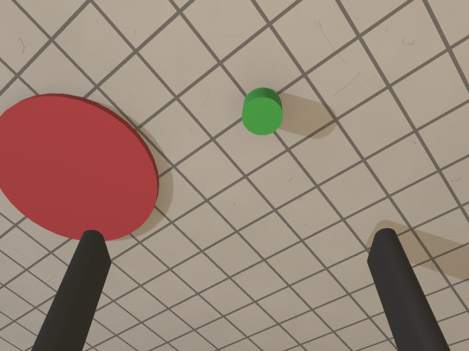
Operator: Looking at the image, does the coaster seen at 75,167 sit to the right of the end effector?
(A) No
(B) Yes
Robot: A
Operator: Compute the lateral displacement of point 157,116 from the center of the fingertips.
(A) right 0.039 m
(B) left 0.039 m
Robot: B
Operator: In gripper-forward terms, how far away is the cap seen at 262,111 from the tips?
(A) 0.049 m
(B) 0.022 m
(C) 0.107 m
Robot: A
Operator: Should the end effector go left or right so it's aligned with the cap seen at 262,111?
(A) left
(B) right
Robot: B
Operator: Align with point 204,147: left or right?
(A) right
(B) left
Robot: B
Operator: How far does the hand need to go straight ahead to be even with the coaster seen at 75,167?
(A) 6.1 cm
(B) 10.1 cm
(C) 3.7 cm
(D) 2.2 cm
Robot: A
